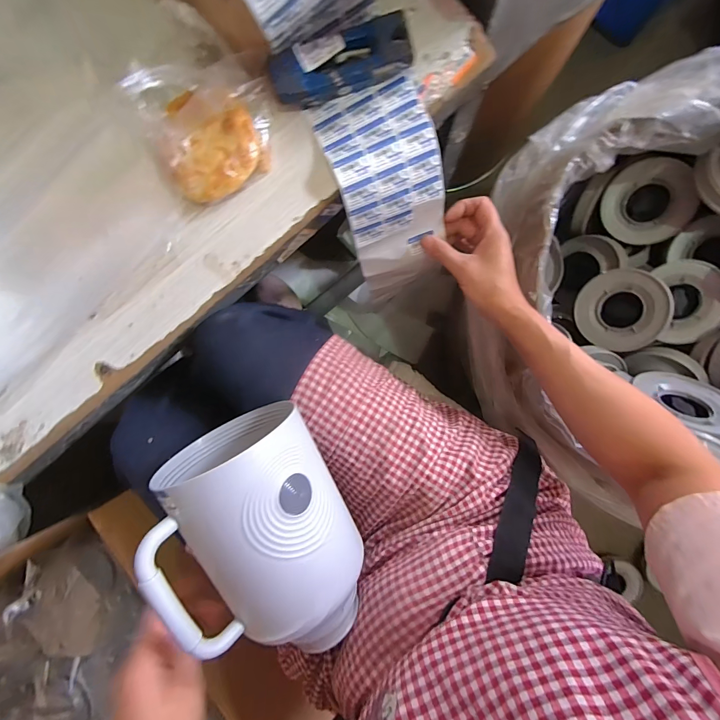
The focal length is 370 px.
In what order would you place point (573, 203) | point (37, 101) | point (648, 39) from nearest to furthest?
point (37, 101) → point (573, 203) → point (648, 39)

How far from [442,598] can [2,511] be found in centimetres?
49.8

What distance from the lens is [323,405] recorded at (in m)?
0.384

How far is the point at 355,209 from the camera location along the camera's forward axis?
37.3cm

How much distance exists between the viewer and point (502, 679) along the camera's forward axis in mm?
230

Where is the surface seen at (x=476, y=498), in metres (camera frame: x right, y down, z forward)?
(0.124, 0.147, 0.387)

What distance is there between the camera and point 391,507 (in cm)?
39.9

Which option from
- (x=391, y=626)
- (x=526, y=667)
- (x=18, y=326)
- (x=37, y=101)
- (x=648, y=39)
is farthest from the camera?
(x=648, y=39)

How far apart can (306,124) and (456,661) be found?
18.72 inches

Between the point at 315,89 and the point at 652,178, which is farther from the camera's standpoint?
the point at 652,178

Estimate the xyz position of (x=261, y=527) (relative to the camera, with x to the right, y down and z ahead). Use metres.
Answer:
(-0.075, 0.129, 0.280)

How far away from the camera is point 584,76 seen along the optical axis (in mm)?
1146

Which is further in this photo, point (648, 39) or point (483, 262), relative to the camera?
point (648, 39)

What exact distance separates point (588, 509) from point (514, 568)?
39.0cm

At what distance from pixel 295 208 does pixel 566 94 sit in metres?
1.301

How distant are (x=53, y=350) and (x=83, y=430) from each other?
97 mm

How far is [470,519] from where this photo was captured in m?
0.393

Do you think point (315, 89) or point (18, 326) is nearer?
point (315, 89)

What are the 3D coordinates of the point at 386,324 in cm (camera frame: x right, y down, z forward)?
(7.0, -9.3, 96.8)

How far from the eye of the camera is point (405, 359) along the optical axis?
3.266ft

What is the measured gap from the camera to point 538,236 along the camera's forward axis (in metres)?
0.456

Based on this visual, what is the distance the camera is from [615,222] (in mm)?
644

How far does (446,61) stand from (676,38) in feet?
4.055
